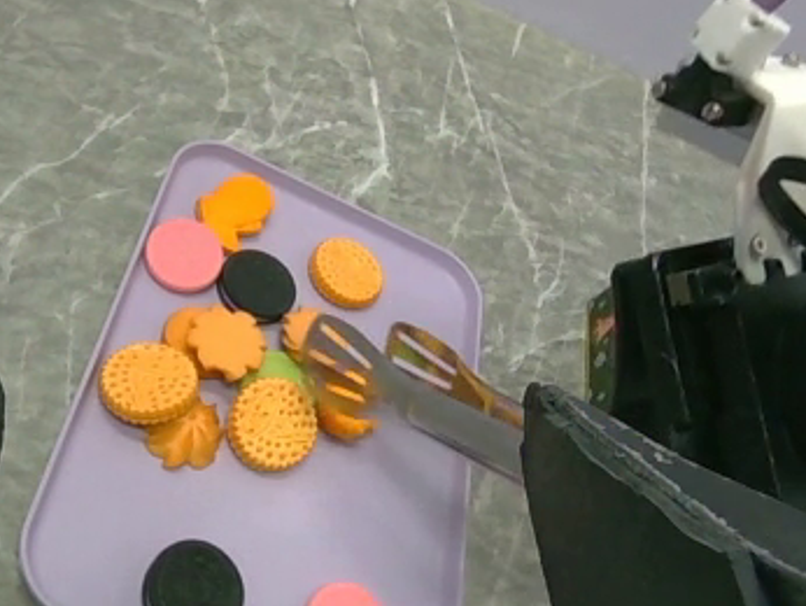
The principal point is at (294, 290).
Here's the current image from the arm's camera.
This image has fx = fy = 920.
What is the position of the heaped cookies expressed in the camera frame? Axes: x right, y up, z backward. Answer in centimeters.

(-3.4, -2.7, -47.9)

